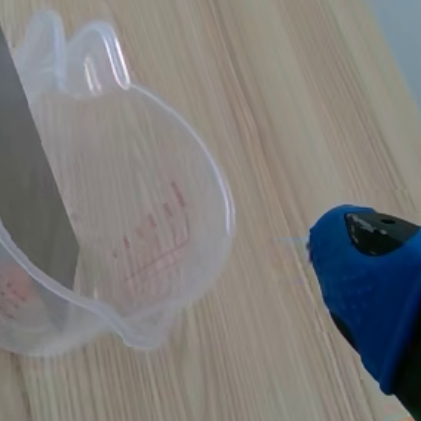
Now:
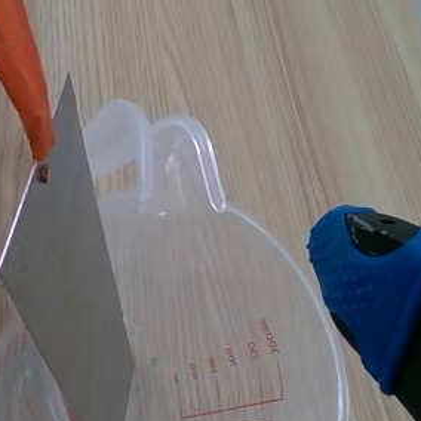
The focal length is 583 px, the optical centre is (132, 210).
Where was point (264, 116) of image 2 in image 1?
[195, 50]
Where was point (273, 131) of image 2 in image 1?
[204, 63]
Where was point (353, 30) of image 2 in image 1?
out of view
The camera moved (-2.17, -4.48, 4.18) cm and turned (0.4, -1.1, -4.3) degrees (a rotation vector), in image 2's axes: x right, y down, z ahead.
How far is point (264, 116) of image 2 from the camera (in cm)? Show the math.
In image 1: (195, 50)
Lens distortion: small
Corrected for the turn = (195, 50) rotated by (-0.4, 1.1, 4.3) degrees = (218, 60)
Disparity in y = 60 - 116 = -56 px
Pixels from centre = 60 - 210 = -150 px
Depth = (focal length × move down - pixels from centre × move ahead) / disparity = (583 × (-4.48) - (-150) × 4.18) / (-56) = (-2611.84 - (-627)) / (-56) = -1984.84 / (-56) = 35.4 cm
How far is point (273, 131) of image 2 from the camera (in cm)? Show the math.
In image 1: (204, 63)
Lens distortion: small
Corrected for the turn = (204, 63) rotated by (-0.4, 1.1, 4.3) degrees = (226, 73)
Disparity in y = 73 - 131 = -58 px
Pixels from centre = 73 - 210 = -137 px
Depth = (focal length × move down - pixels from centre × move ahead) / disparity = (583 × (-4.48) - (-137) × 4.18) / (-58) = (-2611.84 - (-572.66)) / (-58) = -2039.18 / (-58) = 35.2 cm
